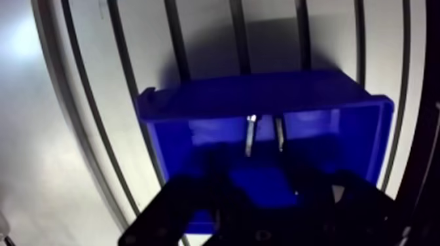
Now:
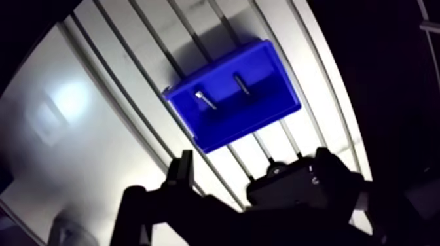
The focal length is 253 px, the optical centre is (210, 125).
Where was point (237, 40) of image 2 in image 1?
[308, 58]
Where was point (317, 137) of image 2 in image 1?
hidden
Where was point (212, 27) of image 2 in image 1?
[277, 18]
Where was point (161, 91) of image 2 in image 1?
[139, 92]
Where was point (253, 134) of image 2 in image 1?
hidden
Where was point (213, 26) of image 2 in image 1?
[279, 17]
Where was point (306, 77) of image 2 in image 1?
hidden
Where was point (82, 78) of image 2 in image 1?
[26, 23]
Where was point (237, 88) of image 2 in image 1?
[270, 135]
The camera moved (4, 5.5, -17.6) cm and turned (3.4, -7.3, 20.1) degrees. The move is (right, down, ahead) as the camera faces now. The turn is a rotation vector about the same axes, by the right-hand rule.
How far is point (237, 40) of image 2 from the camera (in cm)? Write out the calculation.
Same point in image 1: (308, 58)
Lens distortion: too large to triangulate
Estimated depth ~ 36.1 cm
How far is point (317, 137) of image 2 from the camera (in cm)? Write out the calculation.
Same point in image 1: hidden, so can't triangulate
Estimated depth ~ 41.5 cm
